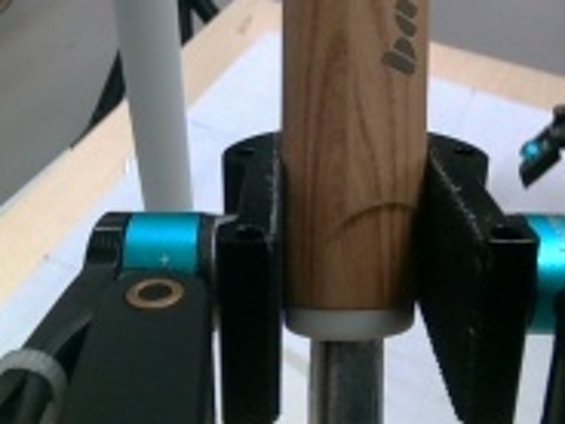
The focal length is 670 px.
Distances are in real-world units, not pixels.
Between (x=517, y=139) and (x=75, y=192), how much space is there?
0.438m

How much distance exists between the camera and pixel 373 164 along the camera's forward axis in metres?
0.092

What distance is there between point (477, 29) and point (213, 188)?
167.7 centimetres

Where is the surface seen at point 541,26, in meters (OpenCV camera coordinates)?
(0.825, -0.592, 2.071)

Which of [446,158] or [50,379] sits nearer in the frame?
[50,379]

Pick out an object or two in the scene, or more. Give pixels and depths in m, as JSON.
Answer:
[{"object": "wooden handle", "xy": [351, 23], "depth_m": 0.090}]

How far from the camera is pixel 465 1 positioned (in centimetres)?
216.5

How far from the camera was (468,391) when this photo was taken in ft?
0.266

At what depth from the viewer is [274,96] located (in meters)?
0.712

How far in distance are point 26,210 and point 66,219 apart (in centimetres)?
3.9

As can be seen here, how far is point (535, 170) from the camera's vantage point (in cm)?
54.8

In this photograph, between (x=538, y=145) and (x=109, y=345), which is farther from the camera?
(x=538, y=145)

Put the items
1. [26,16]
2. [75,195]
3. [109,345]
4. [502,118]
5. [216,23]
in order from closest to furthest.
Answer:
1. [109,345]
2. [75,195]
3. [502,118]
4. [216,23]
5. [26,16]

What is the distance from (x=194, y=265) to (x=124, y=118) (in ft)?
2.027

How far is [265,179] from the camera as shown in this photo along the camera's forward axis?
92 millimetres

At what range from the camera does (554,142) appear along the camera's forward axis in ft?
1.748

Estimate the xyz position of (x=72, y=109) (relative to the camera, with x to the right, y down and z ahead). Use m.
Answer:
(-0.529, -0.260, 1.664)

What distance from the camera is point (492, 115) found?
2.316 feet
